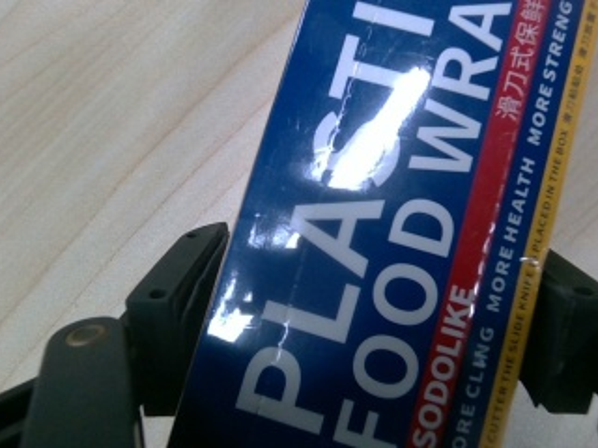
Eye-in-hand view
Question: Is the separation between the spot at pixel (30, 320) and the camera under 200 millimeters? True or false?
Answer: True

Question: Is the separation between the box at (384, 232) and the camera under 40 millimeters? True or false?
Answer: False

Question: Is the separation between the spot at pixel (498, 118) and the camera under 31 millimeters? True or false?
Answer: False

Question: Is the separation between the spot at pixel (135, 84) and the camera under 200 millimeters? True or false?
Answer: True

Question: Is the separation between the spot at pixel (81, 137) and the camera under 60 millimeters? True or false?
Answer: False

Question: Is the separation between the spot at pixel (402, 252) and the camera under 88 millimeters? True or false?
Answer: True

